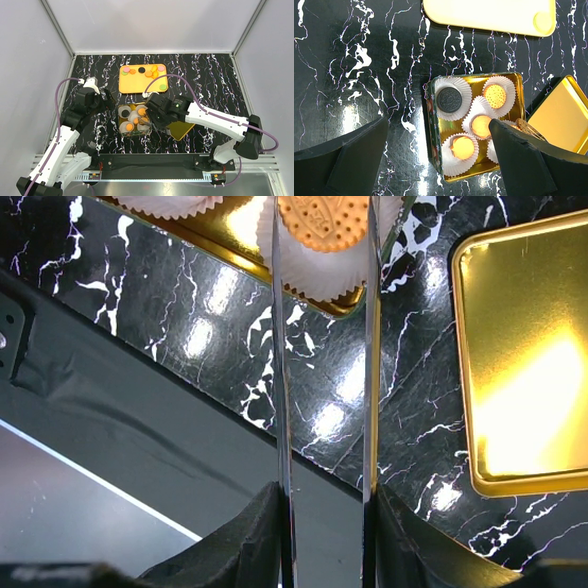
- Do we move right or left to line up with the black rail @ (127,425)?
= left
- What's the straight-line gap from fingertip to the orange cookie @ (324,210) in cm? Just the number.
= 13.4
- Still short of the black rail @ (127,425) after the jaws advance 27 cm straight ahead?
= no
